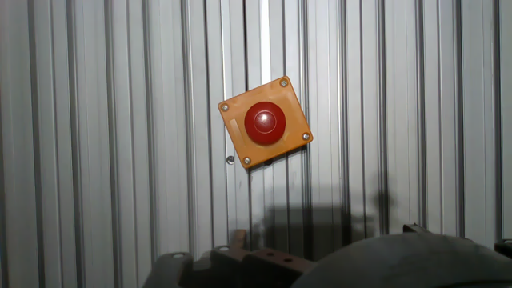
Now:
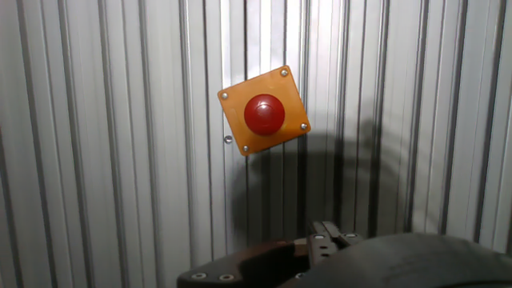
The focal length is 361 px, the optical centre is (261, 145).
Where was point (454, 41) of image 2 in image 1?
[452, 57]
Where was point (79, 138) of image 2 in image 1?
[80, 158]
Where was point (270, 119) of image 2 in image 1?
[270, 127]
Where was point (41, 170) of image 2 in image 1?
[39, 192]
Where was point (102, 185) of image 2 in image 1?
[100, 207]
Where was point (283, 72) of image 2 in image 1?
[283, 82]
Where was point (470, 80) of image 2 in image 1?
[472, 95]
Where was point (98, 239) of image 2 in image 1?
[93, 266]
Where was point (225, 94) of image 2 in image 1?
[225, 106]
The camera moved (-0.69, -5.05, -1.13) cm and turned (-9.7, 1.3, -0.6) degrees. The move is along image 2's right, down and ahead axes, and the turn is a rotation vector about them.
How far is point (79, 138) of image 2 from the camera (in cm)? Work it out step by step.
Match in image 1: (80, 158)
Lens distortion: small
Corrected for the turn = (80, 158) rotated by (9.7, -1.3, 0.6) degrees = (68, 94)
Shift in y = 94 - 138 = -44 px
Pixels from centre = 94 - 145 = -51 px
Depth = (focal length * move down - pixels from centre * move ahead) / shift = (361 * (-5.05) - (-51) * (-1.13)) / (-44) = (-1823.05 - 57.63) / (-44) = -1880.68 / (-44) = 42.7 cm
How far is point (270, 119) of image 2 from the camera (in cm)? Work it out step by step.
Match in image 1: (270, 127)
Lens distortion: small
Corrected for the turn = (270, 127) rotated by (9.7, -1.3, 0.6) degrees = (262, 65)
Shift in y = 65 - 119 = -54 px
Pixels from centre = 65 - 145 = -80 px
Depth = (focal length * move down - pixels from centre * move ahead) / shift = (361 * (-5.05) - (-80) * (-1.13)) / (-54) = (-1823.05 - 90.4) / (-54) = -1913.45 / (-54) = 35.4 cm
